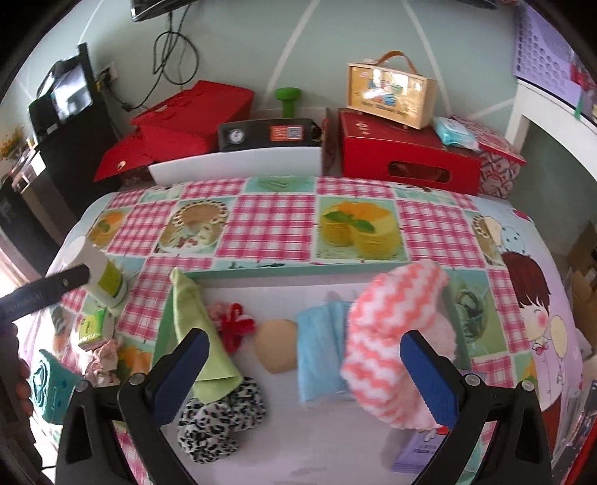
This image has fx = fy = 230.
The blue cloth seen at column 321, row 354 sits 16.7 centimeters from the camera.
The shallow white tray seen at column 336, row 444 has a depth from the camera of 14.7 centimeters.
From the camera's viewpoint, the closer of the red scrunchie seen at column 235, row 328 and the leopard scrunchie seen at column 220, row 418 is the leopard scrunchie.
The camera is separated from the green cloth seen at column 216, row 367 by 16.1 centimeters.
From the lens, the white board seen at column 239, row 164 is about 40.8 centimeters away.
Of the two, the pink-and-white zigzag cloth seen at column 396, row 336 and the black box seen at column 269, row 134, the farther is the black box.
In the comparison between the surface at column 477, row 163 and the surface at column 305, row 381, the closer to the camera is the surface at column 305, row 381.
